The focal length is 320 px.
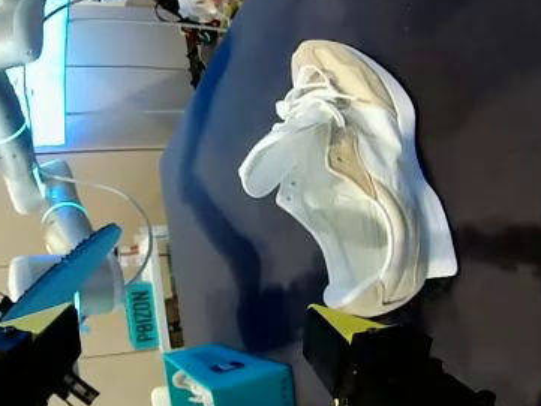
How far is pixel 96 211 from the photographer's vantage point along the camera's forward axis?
2.002m

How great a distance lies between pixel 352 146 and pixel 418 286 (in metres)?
0.123

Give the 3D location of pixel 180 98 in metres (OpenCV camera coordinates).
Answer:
(-0.736, -0.893, 2.502)

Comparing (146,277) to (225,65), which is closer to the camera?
(225,65)

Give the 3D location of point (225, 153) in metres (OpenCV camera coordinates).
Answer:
(-0.091, -0.101, 0.640)

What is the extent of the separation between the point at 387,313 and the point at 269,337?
277 mm

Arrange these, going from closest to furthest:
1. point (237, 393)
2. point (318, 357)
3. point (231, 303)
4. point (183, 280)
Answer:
point (318, 357) → point (237, 393) → point (231, 303) → point (183, 280)

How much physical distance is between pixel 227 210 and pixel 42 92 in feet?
5.650

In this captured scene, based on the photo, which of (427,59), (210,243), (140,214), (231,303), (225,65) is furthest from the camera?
(140,214)

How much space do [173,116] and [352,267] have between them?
7.988ft

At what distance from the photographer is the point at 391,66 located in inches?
11.47

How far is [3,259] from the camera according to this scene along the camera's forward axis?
162.7 cm

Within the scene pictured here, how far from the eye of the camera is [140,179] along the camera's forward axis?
2.192 metres

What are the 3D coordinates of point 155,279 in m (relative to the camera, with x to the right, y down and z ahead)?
(-0.653, 0.452, 1.715)

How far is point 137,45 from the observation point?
2.365m

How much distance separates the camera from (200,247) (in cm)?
80.5

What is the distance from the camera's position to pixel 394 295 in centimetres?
21.8

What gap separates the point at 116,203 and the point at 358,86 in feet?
7.110

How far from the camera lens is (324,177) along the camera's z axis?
276mm

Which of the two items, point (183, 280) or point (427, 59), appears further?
point (183, 280)

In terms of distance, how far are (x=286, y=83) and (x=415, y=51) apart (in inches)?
8.76

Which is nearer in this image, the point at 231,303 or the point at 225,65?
the point at 225,65

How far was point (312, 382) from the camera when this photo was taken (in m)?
0.427
